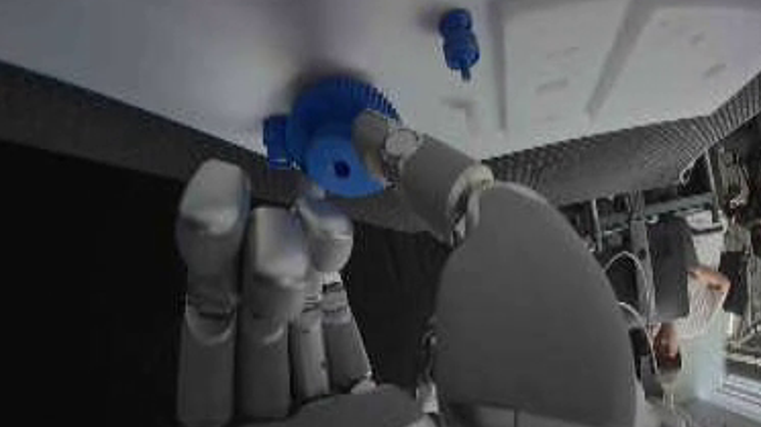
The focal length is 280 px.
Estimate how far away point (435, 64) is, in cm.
12.0
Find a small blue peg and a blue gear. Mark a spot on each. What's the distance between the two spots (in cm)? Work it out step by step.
Small blue peg: pixel (460, 45), depth: about 8.9 cm
Blue gear: pixel (333, 135), depth: about 11.7 cm
Difference in the image plane: about 5.3 cm
Depth difference = 11.7 - 8.9 = 2.8 cm
Total distance = sqrt(difference in the image plane^2 + depth difference^2) = sqrt(5.3^2 + 2.8^2) = 6.0 cm
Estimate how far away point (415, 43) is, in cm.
10.6
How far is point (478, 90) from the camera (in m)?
0.141
